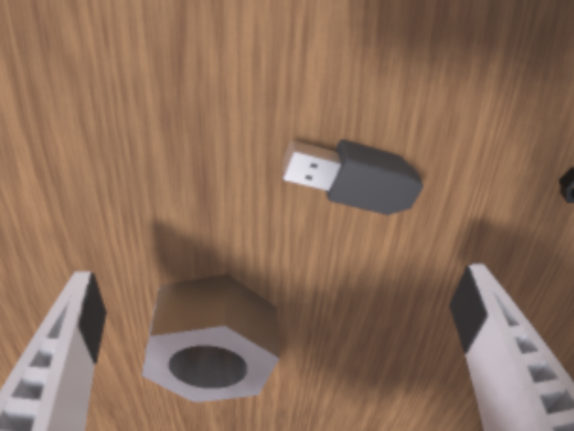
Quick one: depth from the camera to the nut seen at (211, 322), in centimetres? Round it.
about 14 cm
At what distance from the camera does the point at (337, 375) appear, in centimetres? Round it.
about 19 cm
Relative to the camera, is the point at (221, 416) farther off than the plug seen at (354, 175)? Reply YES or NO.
YES
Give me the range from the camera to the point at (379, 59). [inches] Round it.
about 4 in
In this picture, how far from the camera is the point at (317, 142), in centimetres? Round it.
about 13 cm
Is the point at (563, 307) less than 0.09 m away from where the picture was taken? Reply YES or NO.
NO
